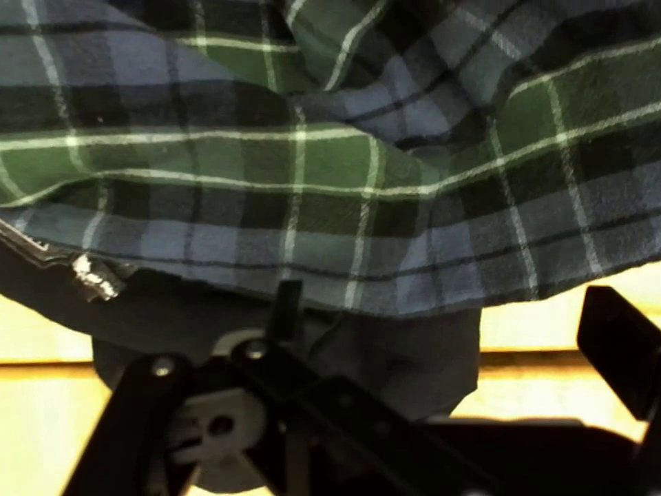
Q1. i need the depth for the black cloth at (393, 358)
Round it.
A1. 10 in.

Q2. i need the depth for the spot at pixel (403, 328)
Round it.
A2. 10 in.

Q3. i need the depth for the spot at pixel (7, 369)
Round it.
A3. 12 in.

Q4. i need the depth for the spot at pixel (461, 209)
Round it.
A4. 9 in.

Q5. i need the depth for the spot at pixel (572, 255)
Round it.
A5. 8 in.

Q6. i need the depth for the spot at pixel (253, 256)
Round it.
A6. 9 in.

